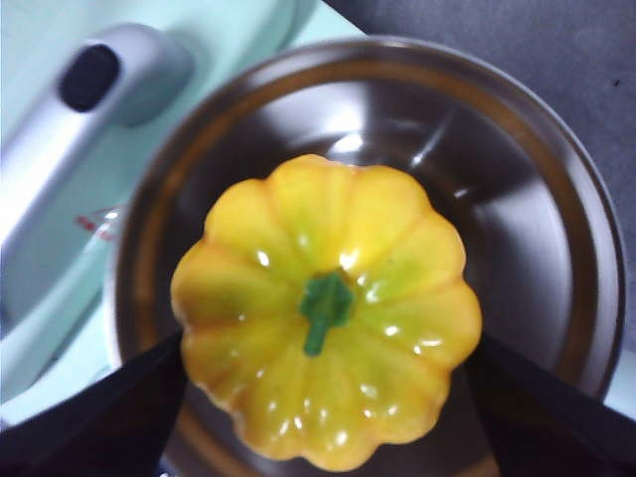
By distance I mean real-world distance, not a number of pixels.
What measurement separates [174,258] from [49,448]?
9.2 centimetres

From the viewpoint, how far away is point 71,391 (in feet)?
0.74

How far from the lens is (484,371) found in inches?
4.14

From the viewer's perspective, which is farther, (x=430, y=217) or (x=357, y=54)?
(x=357, y=54)

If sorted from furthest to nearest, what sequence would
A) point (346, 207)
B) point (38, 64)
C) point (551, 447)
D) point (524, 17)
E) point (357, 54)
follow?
1. point (524, 17)
2. point (38, 64)
3. point (357, 54)
4. point (346, 207)
5. point (551, 447)

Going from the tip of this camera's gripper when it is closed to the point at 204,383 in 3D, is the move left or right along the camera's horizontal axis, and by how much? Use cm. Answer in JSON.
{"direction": "left", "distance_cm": 2.8}

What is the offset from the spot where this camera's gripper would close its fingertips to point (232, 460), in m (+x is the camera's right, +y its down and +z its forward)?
(-0.033, 0.048, 0.032)

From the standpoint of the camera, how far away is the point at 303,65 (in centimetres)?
13.7

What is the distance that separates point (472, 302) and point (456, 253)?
12 mm

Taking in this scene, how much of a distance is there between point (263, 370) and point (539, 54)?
0.26 metres

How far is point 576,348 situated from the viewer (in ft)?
0.46

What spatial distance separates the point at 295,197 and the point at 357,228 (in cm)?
1.7

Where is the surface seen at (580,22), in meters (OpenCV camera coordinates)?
(0.153, -0.129, 0.270)

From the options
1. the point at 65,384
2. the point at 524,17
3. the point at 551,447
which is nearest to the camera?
the point at 551,447

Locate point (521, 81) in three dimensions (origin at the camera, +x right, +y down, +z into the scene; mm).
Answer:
(118, -94, 272)

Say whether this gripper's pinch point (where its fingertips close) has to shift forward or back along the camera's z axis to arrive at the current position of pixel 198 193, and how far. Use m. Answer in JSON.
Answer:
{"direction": "forward", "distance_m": 0.031}

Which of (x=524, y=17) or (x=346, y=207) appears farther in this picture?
(x=524, y=17)

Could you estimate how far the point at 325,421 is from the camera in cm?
9.6

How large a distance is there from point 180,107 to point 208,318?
4.42 inches

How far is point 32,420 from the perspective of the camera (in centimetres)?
7.9

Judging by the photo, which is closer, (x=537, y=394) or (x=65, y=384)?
(x=537, y=394)

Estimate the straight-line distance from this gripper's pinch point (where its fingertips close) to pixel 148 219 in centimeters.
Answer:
7.2

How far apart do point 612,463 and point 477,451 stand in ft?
0.33

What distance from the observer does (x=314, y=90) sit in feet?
0.48

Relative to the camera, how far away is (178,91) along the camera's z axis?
0.594 feet

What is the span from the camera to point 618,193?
0.28 meters

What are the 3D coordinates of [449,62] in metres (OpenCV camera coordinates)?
(0.037, -0.052, 0.133)
